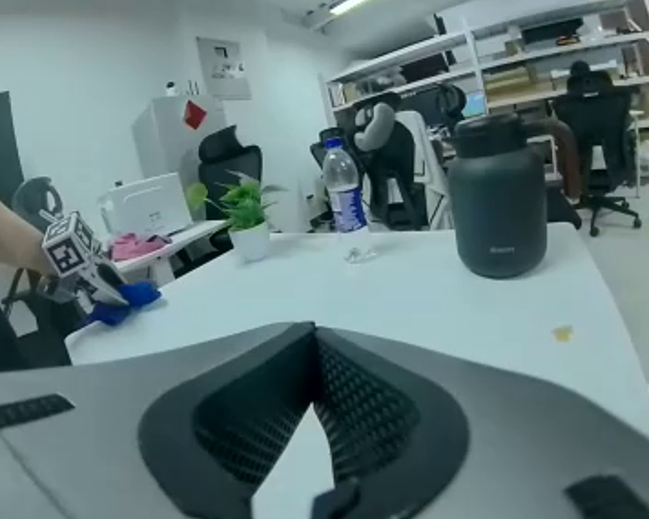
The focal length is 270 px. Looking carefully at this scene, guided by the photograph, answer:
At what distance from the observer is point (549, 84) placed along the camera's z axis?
6.149ft

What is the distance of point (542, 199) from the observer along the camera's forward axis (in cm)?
30.9

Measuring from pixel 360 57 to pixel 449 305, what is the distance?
4992mm

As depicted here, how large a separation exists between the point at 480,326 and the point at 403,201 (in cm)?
144.9

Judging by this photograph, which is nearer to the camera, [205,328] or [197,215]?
[205,328]

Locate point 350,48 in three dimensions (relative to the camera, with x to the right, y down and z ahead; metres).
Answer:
(0.442, -3.320, 3.481)

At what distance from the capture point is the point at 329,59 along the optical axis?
129.88 inches

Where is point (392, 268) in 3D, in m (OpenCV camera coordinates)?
(0.120, 0.018, 0.483)

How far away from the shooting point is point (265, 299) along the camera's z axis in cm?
49.4

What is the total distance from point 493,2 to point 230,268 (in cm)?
561.8

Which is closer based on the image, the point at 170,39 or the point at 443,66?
the point at 170,39

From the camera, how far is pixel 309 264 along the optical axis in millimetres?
586

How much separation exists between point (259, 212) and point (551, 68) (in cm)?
328.5

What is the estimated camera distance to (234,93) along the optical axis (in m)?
2.112

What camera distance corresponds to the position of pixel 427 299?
1.246 ft

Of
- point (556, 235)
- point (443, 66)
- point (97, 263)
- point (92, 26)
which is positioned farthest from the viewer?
point (443, 66)

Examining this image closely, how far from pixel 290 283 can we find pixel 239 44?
2670 millimetres

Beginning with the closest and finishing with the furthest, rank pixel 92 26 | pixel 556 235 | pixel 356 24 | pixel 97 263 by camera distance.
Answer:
pixel 556 235
pixel 97 263
pixel 92 26
pixel 356 24

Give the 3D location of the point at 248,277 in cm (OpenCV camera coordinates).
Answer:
(-16.4, 4.3, 59.7)

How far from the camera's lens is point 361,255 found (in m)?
0.532

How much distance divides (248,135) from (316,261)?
2.188 m

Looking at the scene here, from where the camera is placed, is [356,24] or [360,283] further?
[356,24]

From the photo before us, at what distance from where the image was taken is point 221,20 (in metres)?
1.813
